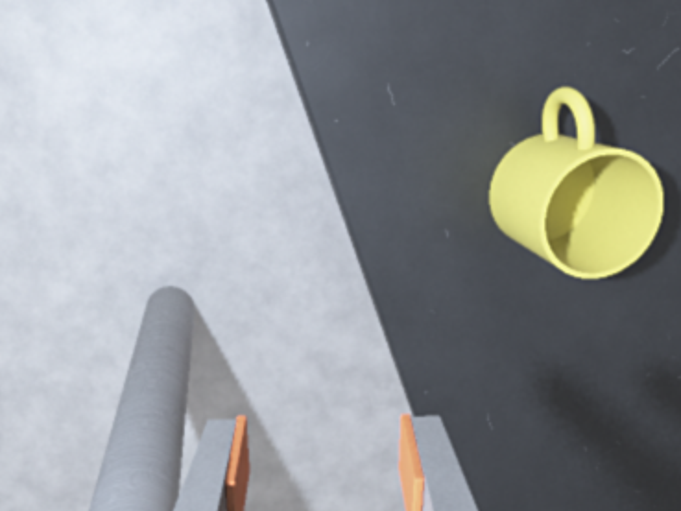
Query: What depth would a depth sensor at the camera report for the point at (x=48, y=37)?
(a) 38.8 centimeters
(b) 76.4 centimeters
(c) 54.5 centimeters
(d) 107.2 centimeters
Result: d
Query: Depth estimate for the mug at (x=585, y=203), please.
(a) 51.0 centimeters
(b) 102.6 centimeters
(c) 206.5 centimeters
(d) 415.5 centimeters
Result: a
Query: How much distance lies between the point at (x=626, y=332) and the mug at (x=585, y=203), point to point?
(a) 2.6 centimeters
(b) 12.7 centimeters
(c) 4.4 centimeters
(d) 7.5 centimeters
Result: b
Query: How far away does the point at (x=626, y=332) sit from the point where this was shot?
(a) 207.8 centimeters
(b) 55.6 centimeters
(c) 107.5 centimeters
(d) 28.8 centimeters
Result: b
Query: depth from camera for the point at (x=286, y=172)
(a) 120.3 centimeters
(b) 210.8 centimeters
Result: a
